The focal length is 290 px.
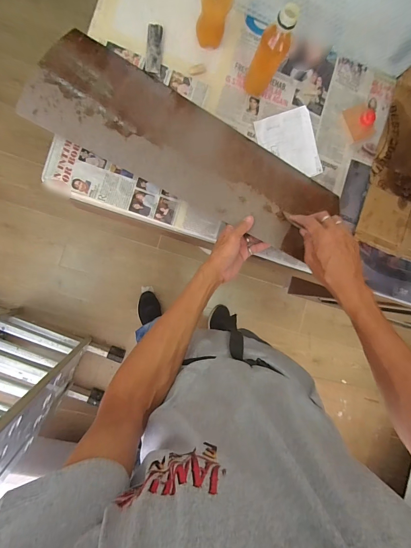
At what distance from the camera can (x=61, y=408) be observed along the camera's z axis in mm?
1161

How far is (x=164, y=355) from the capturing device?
0.413 metres

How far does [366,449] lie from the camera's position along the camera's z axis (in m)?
1.534

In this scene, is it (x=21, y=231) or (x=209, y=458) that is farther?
(x=21, y=231)

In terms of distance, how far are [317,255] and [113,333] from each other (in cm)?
111.1

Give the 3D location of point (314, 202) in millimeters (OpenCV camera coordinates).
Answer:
(220, -145, 589)

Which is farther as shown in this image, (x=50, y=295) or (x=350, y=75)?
(x=50, y=295)

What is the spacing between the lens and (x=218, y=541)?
0.168m

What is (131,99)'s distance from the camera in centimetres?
53.6

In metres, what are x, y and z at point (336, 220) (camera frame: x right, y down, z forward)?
(0.212, -0.086, 0.472)

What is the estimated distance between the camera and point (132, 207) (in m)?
0.569

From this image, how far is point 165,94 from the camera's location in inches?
22.40

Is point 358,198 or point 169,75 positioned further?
point 358,198

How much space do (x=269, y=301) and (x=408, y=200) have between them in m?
0.891

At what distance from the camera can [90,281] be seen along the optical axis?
133.6cm

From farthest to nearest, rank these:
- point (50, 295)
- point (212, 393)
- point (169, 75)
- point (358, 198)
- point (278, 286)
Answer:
point (278, 286) → point (50, 295) → point (358, 198) → point (169, 75) → point (212, 393)

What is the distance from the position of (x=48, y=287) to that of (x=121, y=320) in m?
0.356

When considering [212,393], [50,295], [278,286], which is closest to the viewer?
[212,393]

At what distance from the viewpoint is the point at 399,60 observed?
62.0cm

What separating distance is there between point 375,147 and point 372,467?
163.8cm

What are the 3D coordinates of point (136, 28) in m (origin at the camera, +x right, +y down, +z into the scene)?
(-0.134, -0.480, 0.570)

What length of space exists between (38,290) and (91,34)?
41.87 inches

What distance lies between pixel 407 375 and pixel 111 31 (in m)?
0.775
